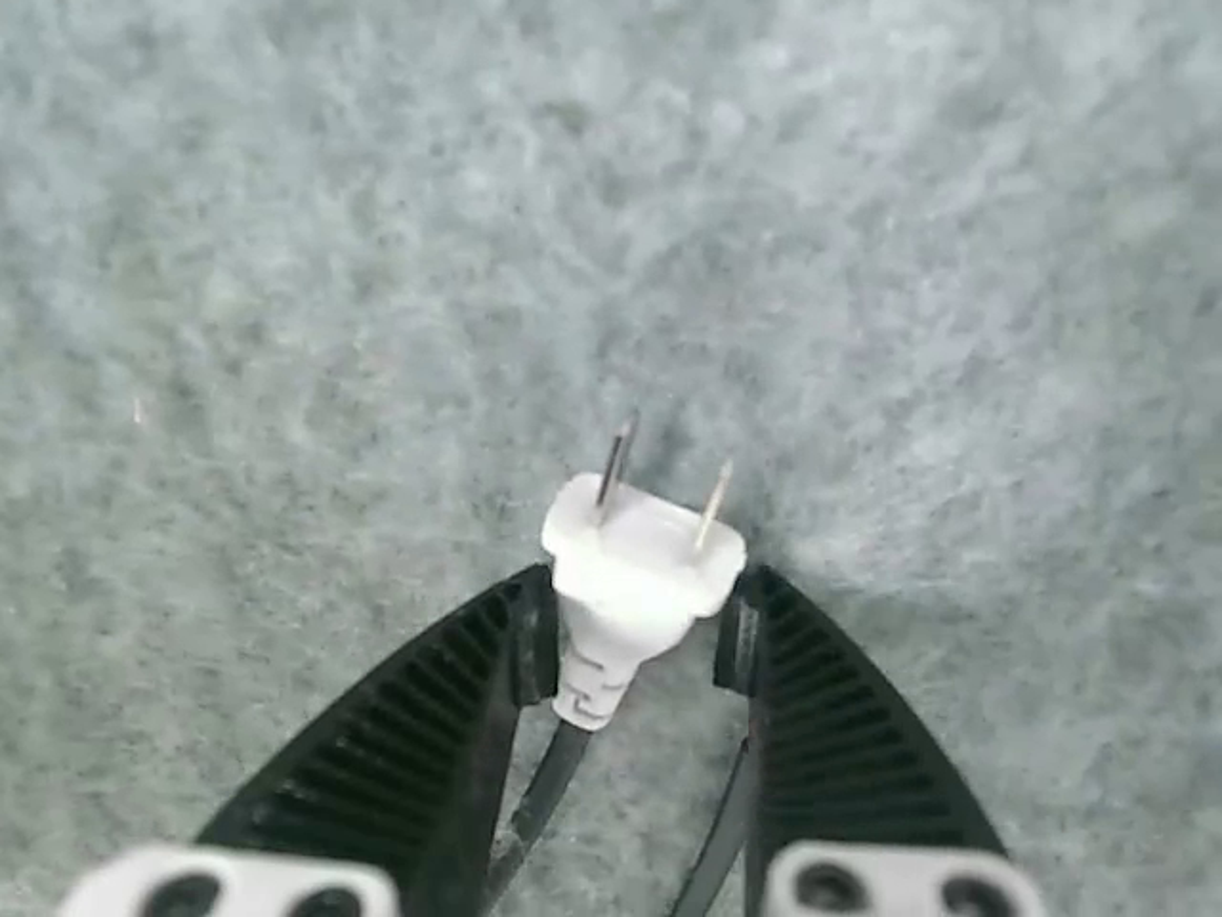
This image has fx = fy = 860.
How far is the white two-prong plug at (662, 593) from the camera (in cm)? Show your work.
Real size ≈ 2.2 cm
Opposite edges: (560, 601), (730, 589)
Apparent size = √((730 − 560)² + (601 − 589)²) = 170 px
Depth = focal length × real size / apparent size = 860 × 2.2 / 170 = 11.1 cm
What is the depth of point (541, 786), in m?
0.14
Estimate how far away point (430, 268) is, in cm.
10.3
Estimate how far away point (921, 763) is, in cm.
8.8
